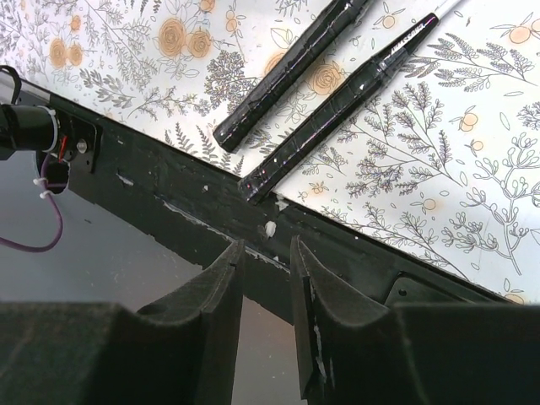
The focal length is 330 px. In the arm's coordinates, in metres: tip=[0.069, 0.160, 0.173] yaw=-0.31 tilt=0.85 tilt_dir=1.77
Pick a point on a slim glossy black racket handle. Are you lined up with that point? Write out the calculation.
Slim glossy black racket handle: pixel (340, 13)
Where the gripper would land if it went straight down: (359, 202)
Error right in the image ~ -0.014 m
Error up in the image ~ 0.148 m
Image right, in the arm's axes = (cos(yaw), sin(yaw)) = (cos(-0.31), sin(-0.31)) = (0.952, -0.305)
Image up, in the arm's axes = (-sin(yaw), cos(yaw)) = (0.305, 0.952)
Move = error right * image right + error up * image up = -0.014 * (0.952, -0.305) + 0.148 * (0.305, 0.952) = (0.032, 0.145) m
Goal = tip + move = (0.069, 0.160) + (0.032, 0.145) = (0.101, 0.305) m
Distance to move = sqrt(0.032**2 + 0.145**2) = 0.148 m
Lined up (within 0.02 m)? 0.148 >= 0.02, so no
